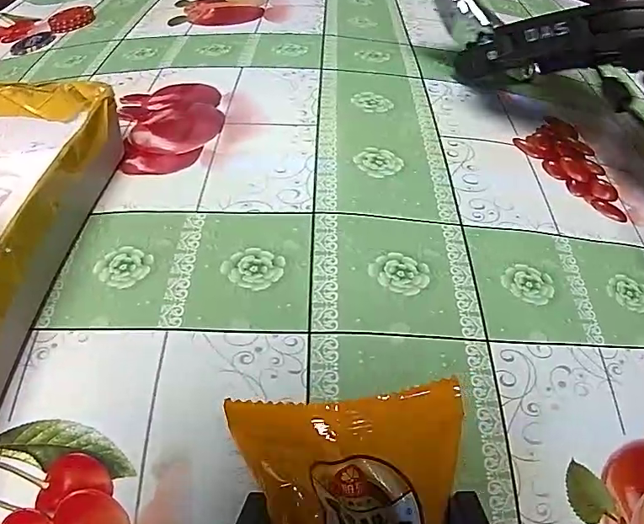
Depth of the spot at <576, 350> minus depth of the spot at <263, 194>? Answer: -4.4 cm
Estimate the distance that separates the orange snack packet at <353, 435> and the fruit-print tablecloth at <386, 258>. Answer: 8.9 cm
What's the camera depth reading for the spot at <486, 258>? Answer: 19.8 cm
